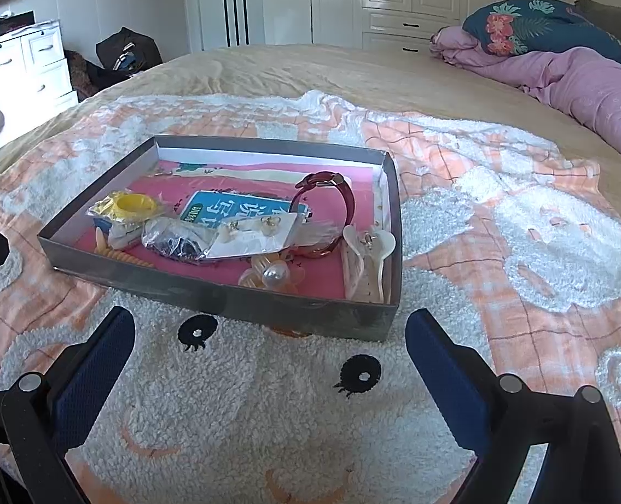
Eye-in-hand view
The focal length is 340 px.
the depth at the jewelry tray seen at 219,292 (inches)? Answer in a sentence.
Measured from the camera, the jewelry tray seen at 219,292 is 8.4 inches away.
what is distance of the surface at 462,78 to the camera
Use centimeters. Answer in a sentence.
Along the camera's viewing axis, the surface at 462,78 is 102.3 centimeters out.
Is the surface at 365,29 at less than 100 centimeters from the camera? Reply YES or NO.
NO.
